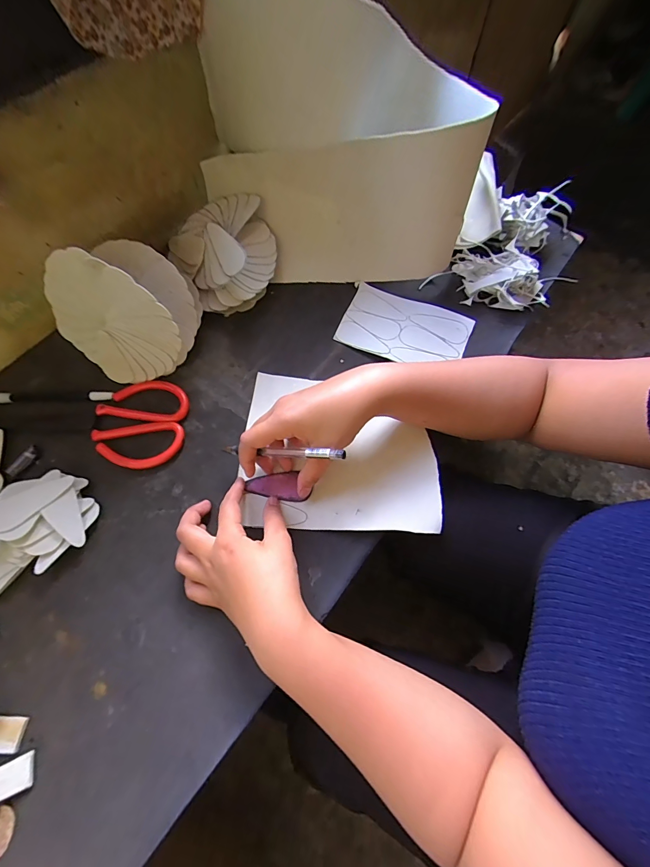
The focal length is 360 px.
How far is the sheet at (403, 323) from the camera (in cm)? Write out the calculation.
Edge pixels: (345, 312), (465, 349)
Physical span ≈ 15.3 cm
Span in the image = √((465 - 345)² + (349 - 312)²) = 126 px
Depth = focal length × physical span / span in the image = 360 × 15.3 / 126 = 43.7 cm
